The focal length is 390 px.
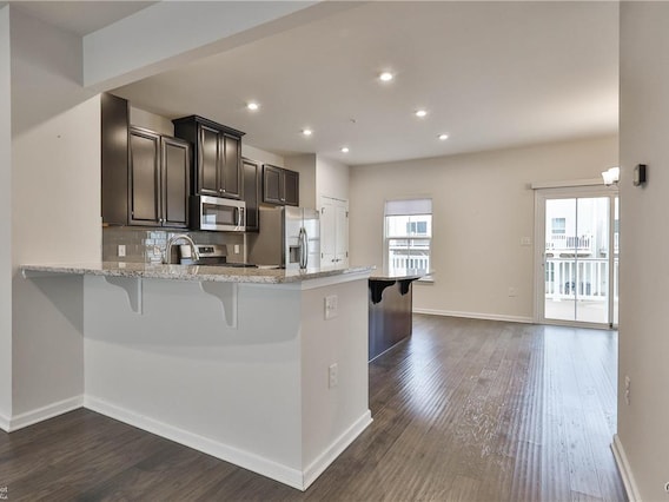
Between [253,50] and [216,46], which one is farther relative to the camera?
[253,50]

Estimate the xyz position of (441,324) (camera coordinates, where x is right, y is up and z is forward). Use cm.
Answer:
(155, -107, 571)

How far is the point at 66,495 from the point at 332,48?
3.08 meters

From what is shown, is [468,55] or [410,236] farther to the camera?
[410,236]

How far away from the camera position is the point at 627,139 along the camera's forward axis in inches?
79.0

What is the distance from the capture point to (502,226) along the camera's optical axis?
604cm

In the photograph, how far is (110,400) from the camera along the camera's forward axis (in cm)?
263

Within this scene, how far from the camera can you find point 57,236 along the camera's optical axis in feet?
8.51

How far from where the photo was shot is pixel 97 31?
8.68 ft

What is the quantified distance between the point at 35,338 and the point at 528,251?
5.90m

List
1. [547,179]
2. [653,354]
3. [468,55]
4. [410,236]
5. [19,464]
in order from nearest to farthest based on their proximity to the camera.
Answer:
[653,354] → [19,464] → [468,55] → [547,179] → [410,236]

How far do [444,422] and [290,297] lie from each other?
4.77ft

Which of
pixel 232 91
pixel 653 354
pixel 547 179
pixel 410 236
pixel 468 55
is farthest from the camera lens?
pixel 410 236

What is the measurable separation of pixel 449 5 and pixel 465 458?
8.51 ft

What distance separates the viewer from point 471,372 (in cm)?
353

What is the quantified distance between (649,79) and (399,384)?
2531 mm

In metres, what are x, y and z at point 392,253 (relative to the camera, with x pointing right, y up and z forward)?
(1.04, -0.05, 6.97)

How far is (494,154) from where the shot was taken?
19.9ft

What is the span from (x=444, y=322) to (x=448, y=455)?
389 cm

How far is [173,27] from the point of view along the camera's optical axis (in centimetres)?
231

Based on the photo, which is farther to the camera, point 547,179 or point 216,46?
point 547,179

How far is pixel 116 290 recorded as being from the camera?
258 cm

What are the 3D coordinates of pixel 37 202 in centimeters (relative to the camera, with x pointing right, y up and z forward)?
(-191, 31, 248)
